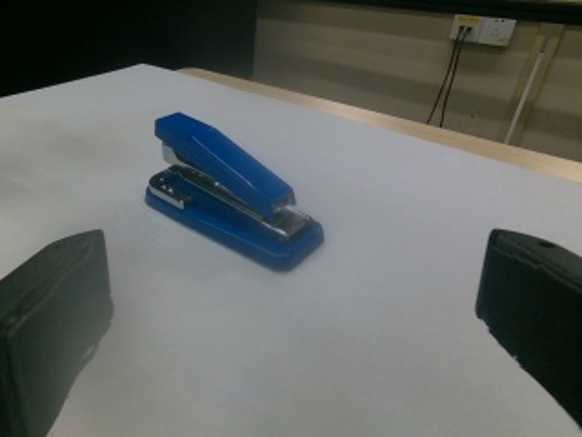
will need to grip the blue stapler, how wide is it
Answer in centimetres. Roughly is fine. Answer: I'd put it at 6 cm.
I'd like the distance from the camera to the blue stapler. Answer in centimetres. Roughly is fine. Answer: 27 cm from the camera.
